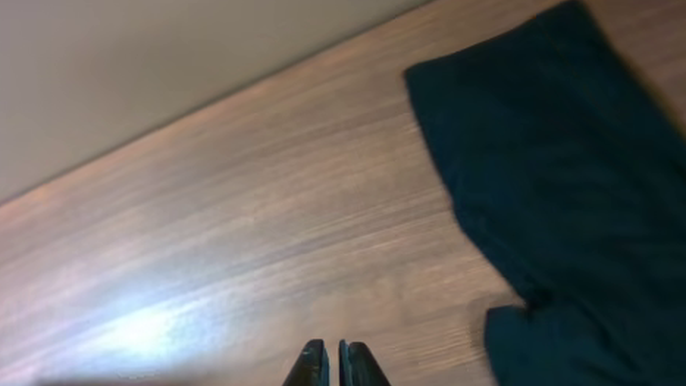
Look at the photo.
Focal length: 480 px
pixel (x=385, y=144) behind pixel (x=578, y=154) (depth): 7.8 cm
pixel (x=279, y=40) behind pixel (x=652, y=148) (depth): 12.4 cm
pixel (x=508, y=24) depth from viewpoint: 52.1 cm
